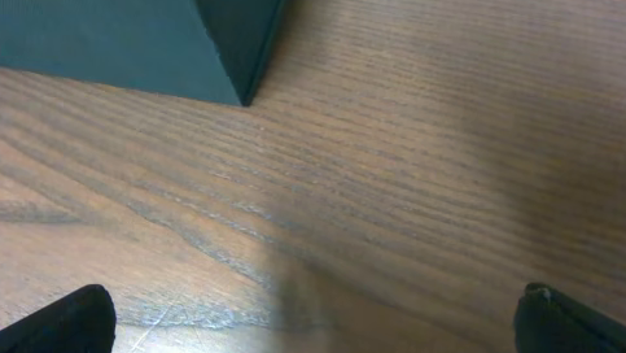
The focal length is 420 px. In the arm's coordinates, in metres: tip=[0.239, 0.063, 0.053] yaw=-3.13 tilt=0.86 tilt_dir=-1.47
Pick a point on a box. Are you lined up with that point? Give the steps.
Box: pixel (154, 30)
Going straight down, the gripper lands at: (326, 332)
Error right in the image: about -0.058 m
Error up in the image: about 0.099 m
Image right, in the arm's axes = (cos(yaw), sin(yaw)) = (cos(-3.13), sin(-3.13)) = (-1.000, -0.012)
Image up, in the arm's axes = (-sin(yaw), cos(yaw)) = (0.012, -1.000)
Move = error right * image right + error up * image up = -0.058 * (-1.000, -0.012) + 0.099 * (0.012, -1.000) = (0.059, -0.098) m
Target = tip + move = (0.239, 0.063) + (0.059, -0.098) = (0.298, -0.035) m
Distance to move = sqrt(0.059^2 + (-0.098)^2) = 0.114 m
Lined up (within 0.02 m)? 0.114 >= 0.02, so no
